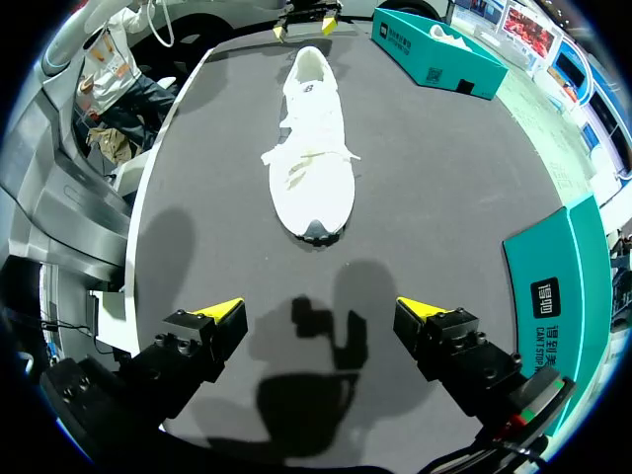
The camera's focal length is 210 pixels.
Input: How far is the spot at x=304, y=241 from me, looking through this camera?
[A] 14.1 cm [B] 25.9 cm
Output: B
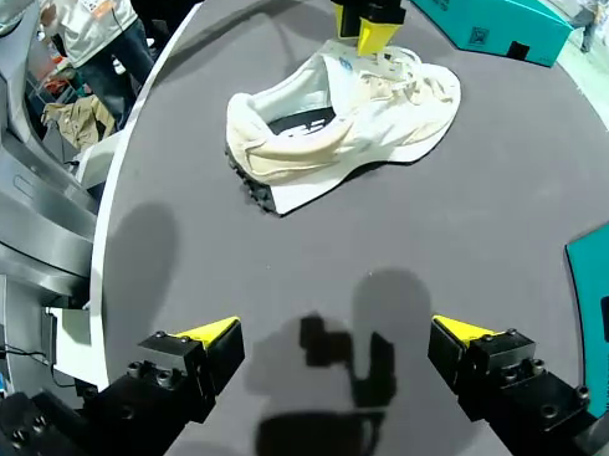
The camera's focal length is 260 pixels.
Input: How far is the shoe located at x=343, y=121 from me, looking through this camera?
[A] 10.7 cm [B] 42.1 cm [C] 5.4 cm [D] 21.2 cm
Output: D
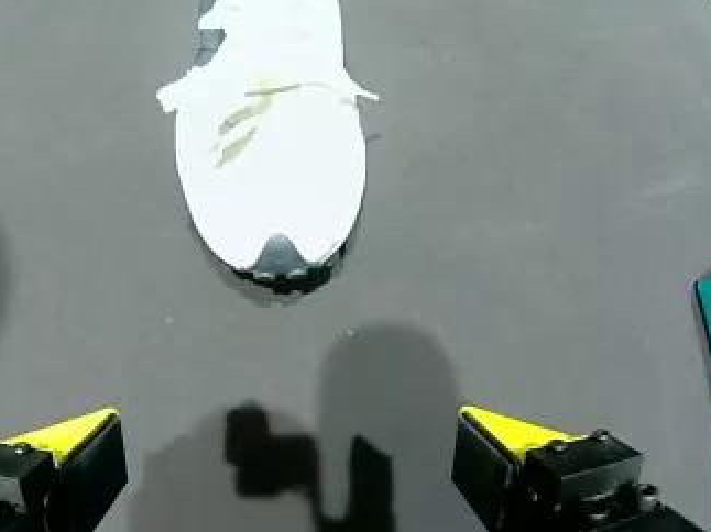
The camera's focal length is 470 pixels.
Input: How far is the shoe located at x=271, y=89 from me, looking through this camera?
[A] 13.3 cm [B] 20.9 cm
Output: B
